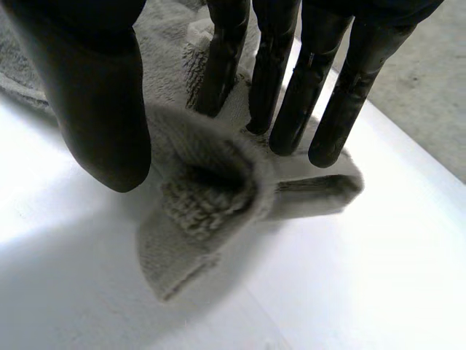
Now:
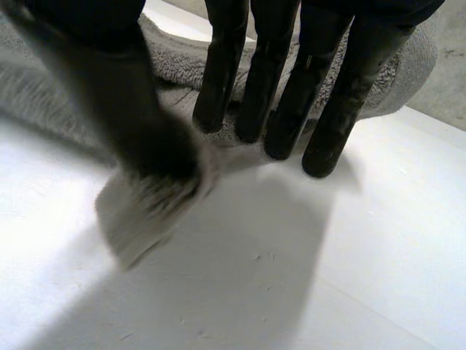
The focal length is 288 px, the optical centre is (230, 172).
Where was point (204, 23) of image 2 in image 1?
hidden
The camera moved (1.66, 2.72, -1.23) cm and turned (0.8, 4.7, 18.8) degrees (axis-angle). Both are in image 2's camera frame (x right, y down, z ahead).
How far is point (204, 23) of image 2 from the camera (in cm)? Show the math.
In image 1: hidden, so can't triangulate
Estimated depth ≈ 63.2 cm
